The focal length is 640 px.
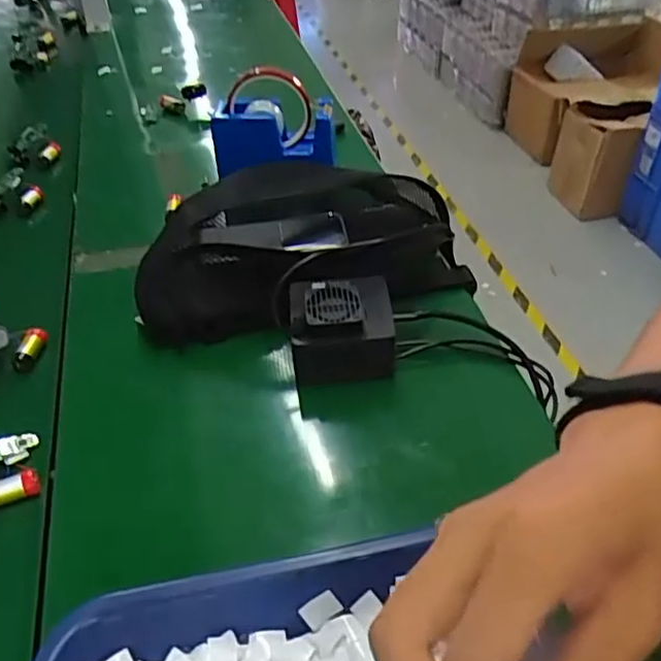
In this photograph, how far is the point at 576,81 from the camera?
7.169 ft

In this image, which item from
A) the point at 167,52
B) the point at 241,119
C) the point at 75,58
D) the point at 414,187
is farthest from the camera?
the point at 75,58

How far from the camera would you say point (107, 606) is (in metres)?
0.338

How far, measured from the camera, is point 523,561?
0.187 meters

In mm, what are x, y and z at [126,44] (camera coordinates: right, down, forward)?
(-324, -454, 1022)

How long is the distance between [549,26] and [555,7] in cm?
7.4

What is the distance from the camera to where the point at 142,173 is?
85.9 centimetres

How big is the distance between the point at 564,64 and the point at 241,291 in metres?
2.088

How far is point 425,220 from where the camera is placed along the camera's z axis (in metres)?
0.643

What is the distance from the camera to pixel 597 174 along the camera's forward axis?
1890mm

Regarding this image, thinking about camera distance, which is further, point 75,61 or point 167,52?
point 75,61

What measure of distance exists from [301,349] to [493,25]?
258.6 cm

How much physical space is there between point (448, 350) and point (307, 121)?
319mm

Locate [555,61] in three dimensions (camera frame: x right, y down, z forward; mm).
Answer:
(781, -936, 2224)

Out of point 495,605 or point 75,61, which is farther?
point 75,61

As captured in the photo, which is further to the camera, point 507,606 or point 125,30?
point 125,30

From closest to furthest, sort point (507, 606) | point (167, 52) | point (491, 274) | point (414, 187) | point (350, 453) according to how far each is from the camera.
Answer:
point (507, 606) → point (350, 453) → point (414, 187) → point (167, 52) → point (491, 274)

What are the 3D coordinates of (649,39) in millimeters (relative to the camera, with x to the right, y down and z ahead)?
(1214, -1108, 2435)

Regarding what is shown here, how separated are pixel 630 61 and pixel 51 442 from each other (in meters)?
2.569

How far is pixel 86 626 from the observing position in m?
0.328

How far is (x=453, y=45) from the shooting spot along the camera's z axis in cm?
268.8

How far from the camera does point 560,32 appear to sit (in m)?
2.250

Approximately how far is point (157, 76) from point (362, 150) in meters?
0.371
